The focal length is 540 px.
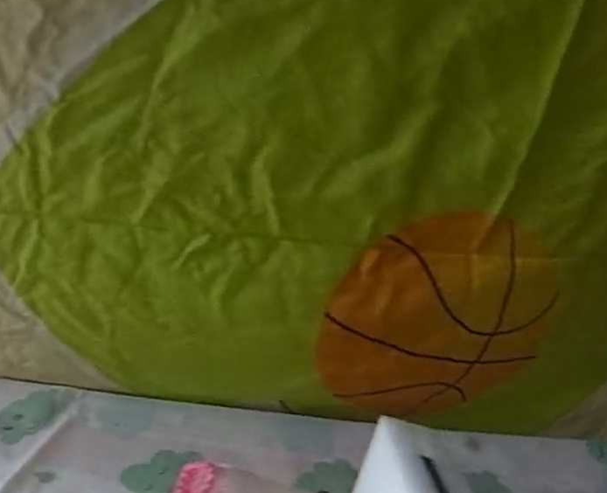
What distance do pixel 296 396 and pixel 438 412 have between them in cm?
9.9

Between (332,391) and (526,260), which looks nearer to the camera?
(526,260)

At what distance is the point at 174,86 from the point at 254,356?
0.541 feet

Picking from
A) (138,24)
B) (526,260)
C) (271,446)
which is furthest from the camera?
(271,446)

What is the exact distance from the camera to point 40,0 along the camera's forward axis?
26.4cm

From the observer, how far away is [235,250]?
29.5 centimetres

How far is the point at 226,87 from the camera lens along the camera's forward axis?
27.3cm

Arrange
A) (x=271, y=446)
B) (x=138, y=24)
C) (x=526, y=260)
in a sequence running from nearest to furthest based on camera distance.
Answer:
1. (x=138, y=24)
2. (x=526, y=260)
3. (x=271, y=446)

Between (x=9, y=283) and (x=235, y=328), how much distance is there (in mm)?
153

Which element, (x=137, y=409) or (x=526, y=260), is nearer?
(x=526, y=260)

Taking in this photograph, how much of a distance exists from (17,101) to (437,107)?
0.236 metres

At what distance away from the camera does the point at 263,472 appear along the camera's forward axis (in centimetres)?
29.1

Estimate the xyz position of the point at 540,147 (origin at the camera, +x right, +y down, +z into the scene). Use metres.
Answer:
(0.129, -0.059, 0.272)

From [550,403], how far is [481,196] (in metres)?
0.168

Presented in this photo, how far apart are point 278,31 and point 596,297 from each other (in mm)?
242

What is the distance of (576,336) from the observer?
31.4cm

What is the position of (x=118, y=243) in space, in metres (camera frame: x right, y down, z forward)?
(-0.106, -0.004, 0.296)

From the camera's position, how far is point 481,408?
1.125ft

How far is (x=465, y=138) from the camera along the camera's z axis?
0.273 metres

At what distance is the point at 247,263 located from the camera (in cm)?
29.6

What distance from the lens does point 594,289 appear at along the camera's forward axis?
0.298 meters

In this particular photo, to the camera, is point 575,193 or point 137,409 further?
point 137,409

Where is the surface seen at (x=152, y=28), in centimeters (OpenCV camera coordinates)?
(-7.9, -12.2, 26.7)
